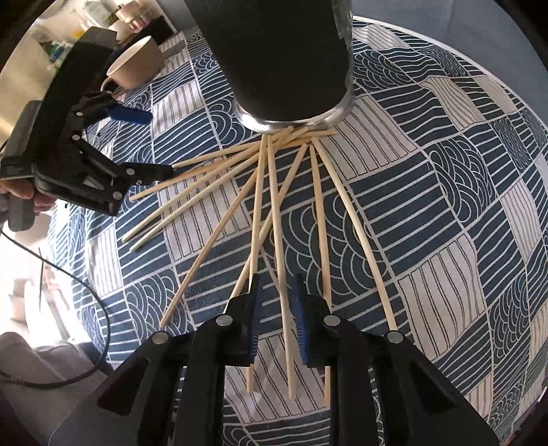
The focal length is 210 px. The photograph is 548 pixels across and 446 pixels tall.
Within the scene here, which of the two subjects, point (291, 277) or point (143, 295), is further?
point (143, 295)

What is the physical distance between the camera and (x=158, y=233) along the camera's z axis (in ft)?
0.561

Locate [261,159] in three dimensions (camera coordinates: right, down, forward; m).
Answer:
(-0.009, -0.053, 0.156)

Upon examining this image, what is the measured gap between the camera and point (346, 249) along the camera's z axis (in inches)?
5.35

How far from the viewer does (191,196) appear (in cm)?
17.1

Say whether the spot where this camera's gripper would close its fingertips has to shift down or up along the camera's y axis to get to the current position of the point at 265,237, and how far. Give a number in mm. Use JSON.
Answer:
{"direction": "up", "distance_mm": 30}

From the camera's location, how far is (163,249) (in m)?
0.166

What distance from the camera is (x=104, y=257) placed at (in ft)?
0.602

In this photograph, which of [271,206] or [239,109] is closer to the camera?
[271,206]

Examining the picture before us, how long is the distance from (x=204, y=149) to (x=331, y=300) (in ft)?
0.547

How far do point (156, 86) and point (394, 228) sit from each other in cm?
36.6

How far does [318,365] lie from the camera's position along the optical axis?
63 millimetres

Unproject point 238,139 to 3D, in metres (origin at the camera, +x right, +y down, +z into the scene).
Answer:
(-0.031, -0.079, 0.175)

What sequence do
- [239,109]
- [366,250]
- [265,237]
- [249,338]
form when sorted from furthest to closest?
[239,109], [265,237], [366,250], [249,338]

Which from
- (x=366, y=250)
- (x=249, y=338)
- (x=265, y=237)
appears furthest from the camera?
(x=265, y=237)

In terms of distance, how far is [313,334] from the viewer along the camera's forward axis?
72 mm

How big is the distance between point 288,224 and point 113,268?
0.191m

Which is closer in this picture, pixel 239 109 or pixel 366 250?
pixel 366 250

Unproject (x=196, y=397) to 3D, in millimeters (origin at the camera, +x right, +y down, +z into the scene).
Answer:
(-21, 47, 41)

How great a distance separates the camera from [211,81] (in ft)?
0.677

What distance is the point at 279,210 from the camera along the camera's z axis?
0.149 meters

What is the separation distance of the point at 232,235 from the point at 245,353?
0.332 ft

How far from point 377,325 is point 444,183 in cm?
12.4

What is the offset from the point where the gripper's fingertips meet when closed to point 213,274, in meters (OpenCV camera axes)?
(-0.046, -0.002, 0.022)

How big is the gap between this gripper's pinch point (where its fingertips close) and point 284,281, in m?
0.011

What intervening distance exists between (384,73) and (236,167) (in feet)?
0.644

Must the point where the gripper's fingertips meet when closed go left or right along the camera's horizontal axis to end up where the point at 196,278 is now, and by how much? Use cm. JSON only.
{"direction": "left", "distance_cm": 6.1}
